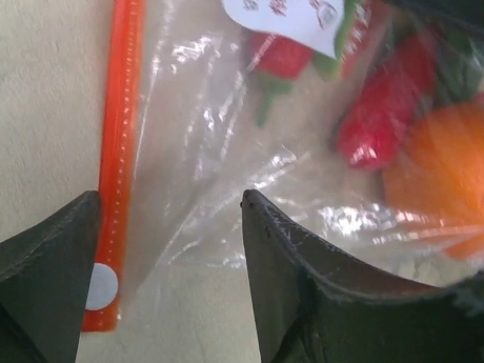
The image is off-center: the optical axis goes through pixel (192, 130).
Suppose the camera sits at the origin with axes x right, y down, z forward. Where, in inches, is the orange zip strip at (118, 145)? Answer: (-1.1, 0.2, 6.1)
